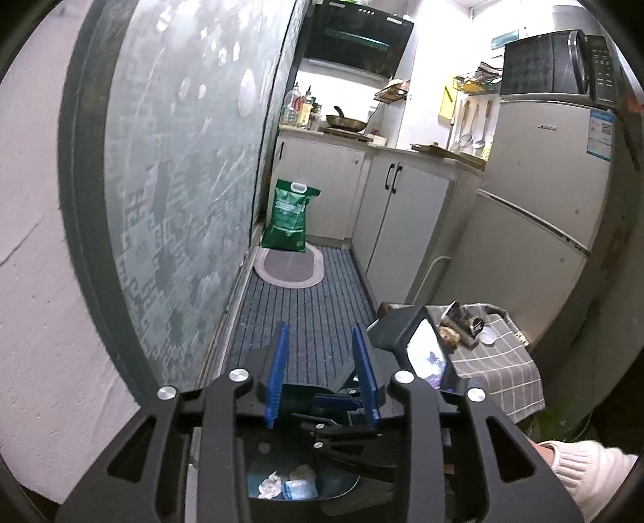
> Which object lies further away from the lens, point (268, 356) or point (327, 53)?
Out of point (268, 356) and point (327, 53), the one further from the camera is point (327, 53).
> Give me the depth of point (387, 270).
Judging by eye, point (387, 270) is 1025 millimeters from the camera.
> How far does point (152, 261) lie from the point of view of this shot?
The camera sees point (152, 261) at a depth of 270 millimeters.
